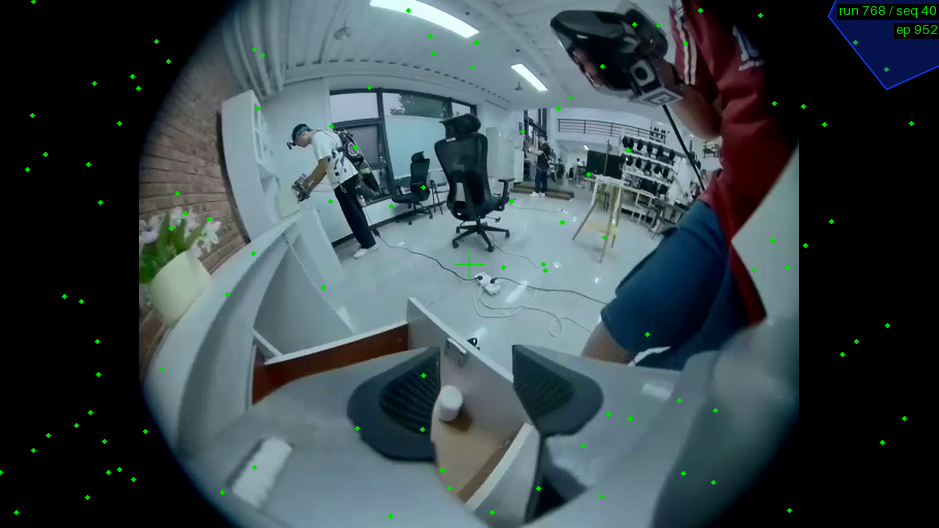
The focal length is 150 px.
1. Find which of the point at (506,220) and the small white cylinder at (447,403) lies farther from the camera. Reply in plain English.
Between the small white cylinder at (447,403) and the point at (506,220), the one that lies farther from the camera is the point at (506,220).
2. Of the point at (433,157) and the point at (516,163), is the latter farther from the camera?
yes
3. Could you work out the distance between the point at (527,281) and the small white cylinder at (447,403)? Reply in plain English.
Measured point to point, the point at (527,281) and the small white cylinder at (447,403) are 3.4 feet apart.
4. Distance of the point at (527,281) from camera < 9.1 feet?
yes
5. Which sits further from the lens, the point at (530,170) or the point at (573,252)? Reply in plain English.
Of the point at (573,252) and the point at (530,170), the camera is farther from the point at (530,170).
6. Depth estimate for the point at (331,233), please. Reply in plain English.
The z-distance from the camera to the point at (331,233) is 6.2 feet.
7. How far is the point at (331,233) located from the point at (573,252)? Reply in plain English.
distance from the point at (331,233) to the point at (573,252) is roughly 10.7 feet
